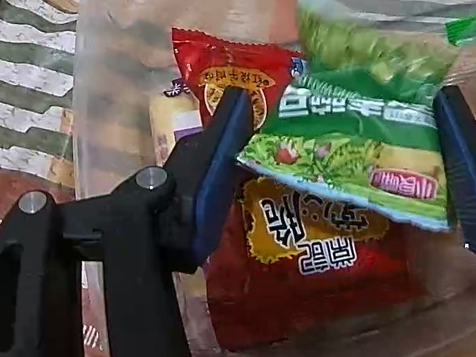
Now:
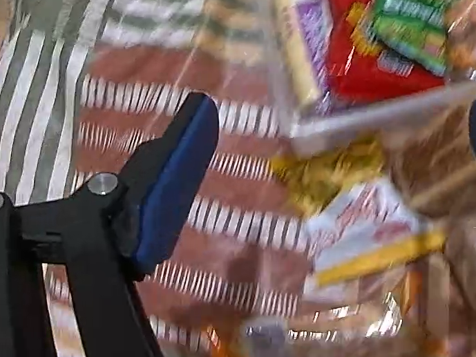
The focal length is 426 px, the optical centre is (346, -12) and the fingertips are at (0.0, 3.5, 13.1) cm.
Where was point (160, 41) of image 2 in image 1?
[18, 165]
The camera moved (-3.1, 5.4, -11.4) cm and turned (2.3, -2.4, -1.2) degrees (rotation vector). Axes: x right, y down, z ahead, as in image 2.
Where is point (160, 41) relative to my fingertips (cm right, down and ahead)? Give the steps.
Same point in image 1: (18, 165)
Lens distortion: too large to triangulate
Depth by eye ≈ 26.4 cm
Right of the camera ≈ -12.4 cm
Down from the camera ≈ 3.5 cm
Offset = (right, down, depth) − fingertips = (-12.4, 3.5, 26.4) − (0.0, 3.5, 13.1) = (-12.4, 0.0, 13.3) cm
Between the fingers? no
